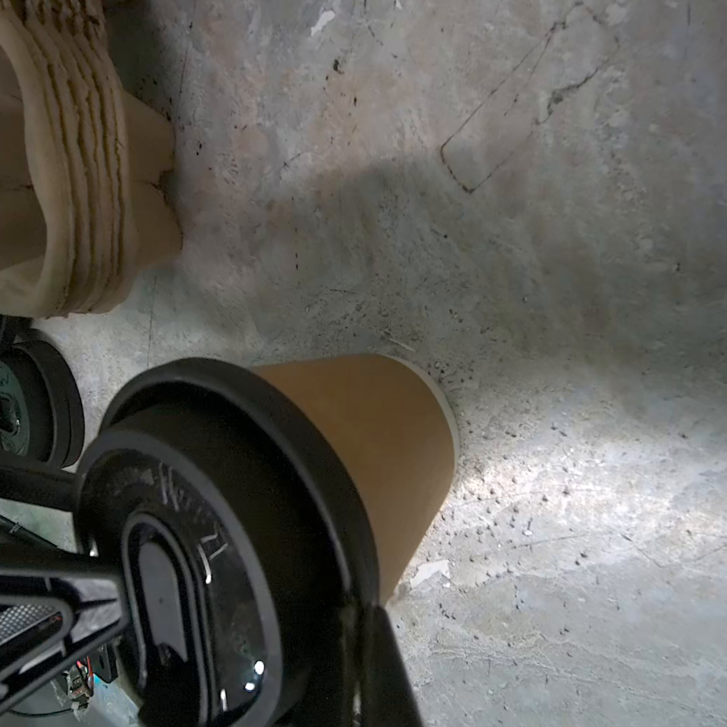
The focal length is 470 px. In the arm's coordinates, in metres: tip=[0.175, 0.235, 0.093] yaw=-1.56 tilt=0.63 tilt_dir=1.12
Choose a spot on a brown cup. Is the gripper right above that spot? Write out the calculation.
Brown cup: at (404, 473)
Spot straight below the gripper: (394, 581)
Error right in the image ~ -0.009 m, after correcting for the viewing angle (in raw pixels, the point is right of the landing spot)
Error up in the image ~ 0.015 m
Image right, in the arm's axes = (cos(yaw), sin(yaw)) = (cos(-1.56), sin(-1.56)) = (0.011, -1.000)
Image up, in the arm's axes = (-sin(yaw), cos(yaw)) = (1.000, 0.011)
Move = error right * image right + error up * image up = -0.009 * (0.011, -1.000) + 0.015 * (1.000, 0.011) = (0.015, 0.009) m
New position = tip + move = (0.175, 0.235) + (0.015, 0.009) = (0.190, 0.244) m
Distance to move = sqrt(0.015**2 + 0.009**2) = 0.017 m
Lined up (within 0.02 m)? 0.017 < 0.02, so yes
